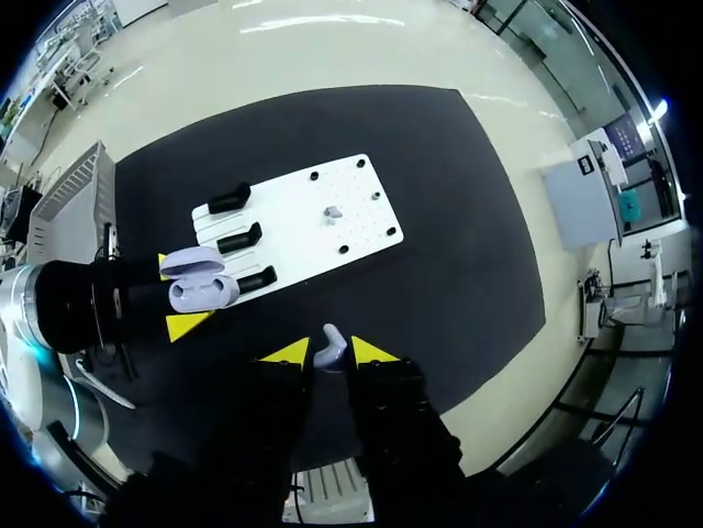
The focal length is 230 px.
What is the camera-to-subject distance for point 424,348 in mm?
342

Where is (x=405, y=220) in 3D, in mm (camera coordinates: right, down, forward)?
(110, -59, 365)

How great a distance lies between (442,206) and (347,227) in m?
0.185

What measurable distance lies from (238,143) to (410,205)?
1.014 ft

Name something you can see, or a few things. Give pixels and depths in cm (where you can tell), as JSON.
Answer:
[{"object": "board", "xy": [363, 198], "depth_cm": 35.2}, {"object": "open case", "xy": [203, 288]}]

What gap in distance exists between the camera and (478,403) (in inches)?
13.82

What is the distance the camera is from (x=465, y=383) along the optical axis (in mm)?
348

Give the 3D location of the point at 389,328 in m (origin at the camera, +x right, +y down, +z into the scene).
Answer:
(0.078, 0.108, 0.336)

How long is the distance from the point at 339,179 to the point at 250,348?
0.932ft

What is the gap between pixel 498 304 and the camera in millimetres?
383

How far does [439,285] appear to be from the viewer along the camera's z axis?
0.362m

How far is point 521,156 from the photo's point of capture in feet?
1.613

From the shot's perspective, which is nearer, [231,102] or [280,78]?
[231,102]

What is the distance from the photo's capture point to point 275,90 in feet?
1.194

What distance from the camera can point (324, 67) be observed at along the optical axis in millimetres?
396

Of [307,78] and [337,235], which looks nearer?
[337,235]

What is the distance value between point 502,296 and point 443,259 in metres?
0.178
